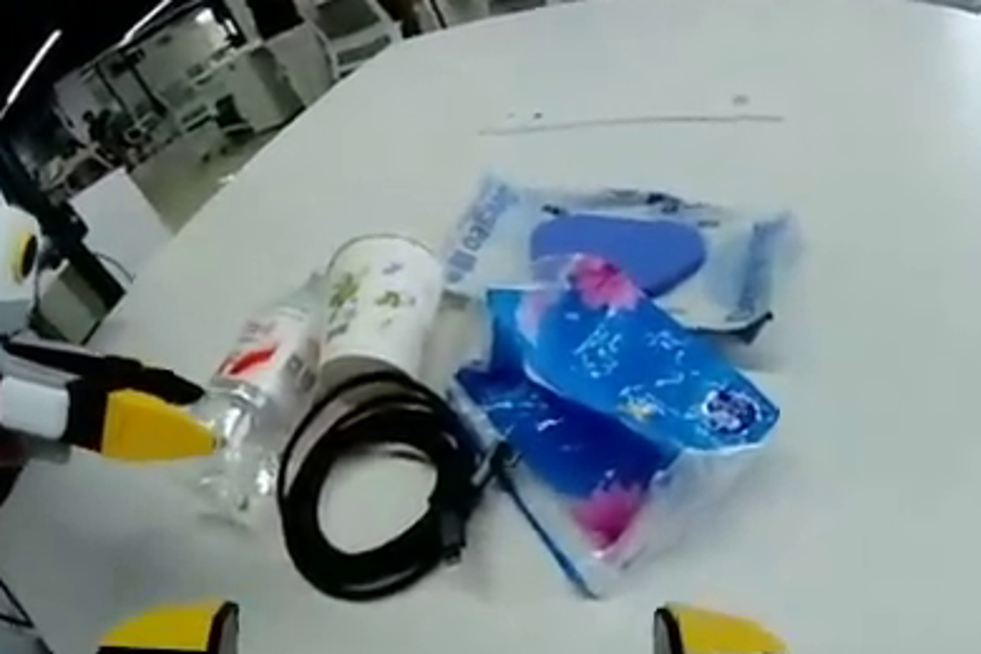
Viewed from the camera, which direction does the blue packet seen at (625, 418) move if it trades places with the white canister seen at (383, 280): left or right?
Left.
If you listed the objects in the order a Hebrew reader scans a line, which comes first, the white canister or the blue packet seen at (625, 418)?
The blue packet.
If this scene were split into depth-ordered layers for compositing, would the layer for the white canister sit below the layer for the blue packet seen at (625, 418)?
Yes.
